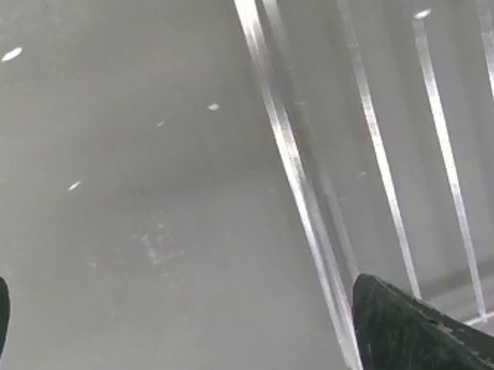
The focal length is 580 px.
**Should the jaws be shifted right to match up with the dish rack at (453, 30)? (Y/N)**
Y.

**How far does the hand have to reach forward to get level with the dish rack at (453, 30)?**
15.9 cm.

